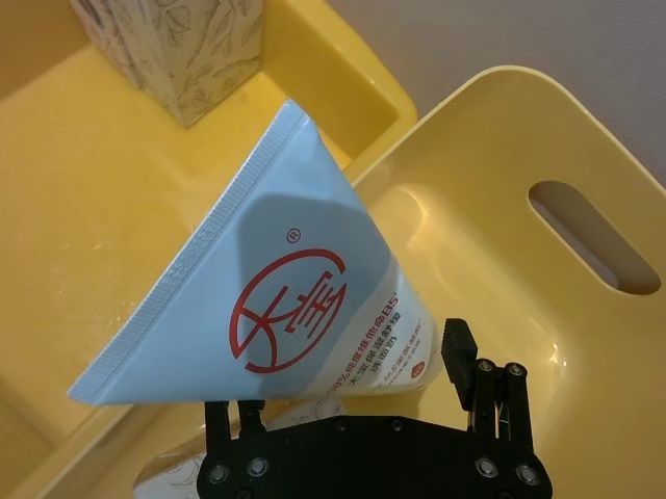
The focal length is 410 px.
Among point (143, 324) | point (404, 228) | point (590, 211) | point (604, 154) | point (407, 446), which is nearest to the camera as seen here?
point (143, 324)

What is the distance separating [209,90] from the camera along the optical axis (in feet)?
0.737

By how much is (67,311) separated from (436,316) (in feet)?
0.696

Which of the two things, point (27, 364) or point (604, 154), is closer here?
point (604, 154)

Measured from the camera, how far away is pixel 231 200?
9.0cm

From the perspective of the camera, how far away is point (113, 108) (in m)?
0.231

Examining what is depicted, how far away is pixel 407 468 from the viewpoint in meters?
0.108

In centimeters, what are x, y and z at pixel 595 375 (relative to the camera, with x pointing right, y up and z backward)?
(16.3, -7.9, -25.3)

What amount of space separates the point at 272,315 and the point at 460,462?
0.212ft

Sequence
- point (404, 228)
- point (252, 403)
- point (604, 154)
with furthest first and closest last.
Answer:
point (404, 228)
point (604, 154)
point (252, 403)

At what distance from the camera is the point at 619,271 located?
21.6cm

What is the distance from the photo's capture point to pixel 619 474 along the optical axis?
20.7cm

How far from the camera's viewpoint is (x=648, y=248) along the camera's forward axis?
188mm

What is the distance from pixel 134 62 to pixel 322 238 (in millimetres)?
168

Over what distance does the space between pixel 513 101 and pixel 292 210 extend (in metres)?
0.125

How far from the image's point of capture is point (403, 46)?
21.7cm

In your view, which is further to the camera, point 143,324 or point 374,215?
point 374,215

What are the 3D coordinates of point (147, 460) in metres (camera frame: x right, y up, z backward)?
(-0.103, -0.115, -0.222)

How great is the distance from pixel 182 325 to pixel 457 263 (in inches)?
8.19

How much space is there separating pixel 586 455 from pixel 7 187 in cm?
34.8

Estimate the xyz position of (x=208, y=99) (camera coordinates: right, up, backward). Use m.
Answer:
(-0.071, 0.085, -0.230)

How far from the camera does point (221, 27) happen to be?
0.189 meters
